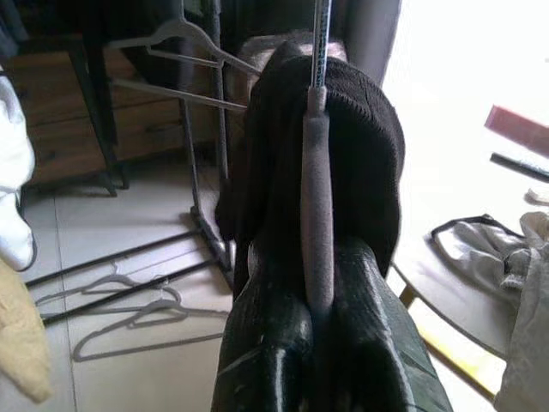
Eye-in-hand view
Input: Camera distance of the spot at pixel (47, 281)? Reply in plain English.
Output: Relative to the camera, the spot at pixel (47, 281) sits at a depth of 97.8cm.
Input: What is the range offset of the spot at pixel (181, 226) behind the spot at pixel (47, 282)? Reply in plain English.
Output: Relative to the spot at pixel (47, 282), the spot at pixel (181, 226) is further back by 23.2cm.
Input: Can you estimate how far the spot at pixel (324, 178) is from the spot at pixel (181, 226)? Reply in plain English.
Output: The spot at pixel (324, 178) lies at a distance from the spot at pixel (181, 226) of about 119.0cm.
